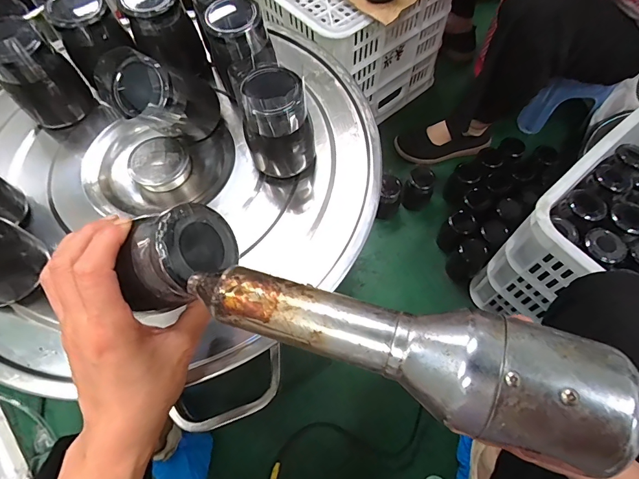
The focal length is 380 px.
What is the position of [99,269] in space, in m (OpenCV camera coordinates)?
(-0.121, 0.017, 0.218)

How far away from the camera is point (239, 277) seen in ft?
0.645

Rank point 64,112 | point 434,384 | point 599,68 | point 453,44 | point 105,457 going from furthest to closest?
point 453,44 > point 599,68 > point 64,112 > point 105,457 > point 434,384

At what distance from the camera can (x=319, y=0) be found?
0.753 metres

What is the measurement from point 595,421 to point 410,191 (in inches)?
28.53

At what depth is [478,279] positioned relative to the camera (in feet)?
2.533

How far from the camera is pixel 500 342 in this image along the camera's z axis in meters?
0.153

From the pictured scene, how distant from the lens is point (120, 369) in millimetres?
226

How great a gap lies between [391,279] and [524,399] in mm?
667

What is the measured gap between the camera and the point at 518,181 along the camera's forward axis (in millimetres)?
826

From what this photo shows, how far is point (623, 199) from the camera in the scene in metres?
0.675

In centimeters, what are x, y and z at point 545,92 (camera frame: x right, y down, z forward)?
(53.5, -34.6, 85.4)

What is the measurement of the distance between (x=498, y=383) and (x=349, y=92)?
1.243ft

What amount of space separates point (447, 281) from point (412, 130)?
1.262 ft

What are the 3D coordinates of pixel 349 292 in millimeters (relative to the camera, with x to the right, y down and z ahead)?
(66, 111, 789)

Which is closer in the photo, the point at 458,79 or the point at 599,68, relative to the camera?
the point at 599,68

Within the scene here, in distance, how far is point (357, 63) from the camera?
0.803 meters

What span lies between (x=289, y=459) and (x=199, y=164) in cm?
51.7

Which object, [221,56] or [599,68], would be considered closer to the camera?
[221,56]

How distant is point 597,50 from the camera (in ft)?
2.555

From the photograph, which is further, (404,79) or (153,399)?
(404,79)

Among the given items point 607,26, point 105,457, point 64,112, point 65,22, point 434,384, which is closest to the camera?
point 434,384

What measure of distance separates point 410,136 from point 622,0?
1.537 feet
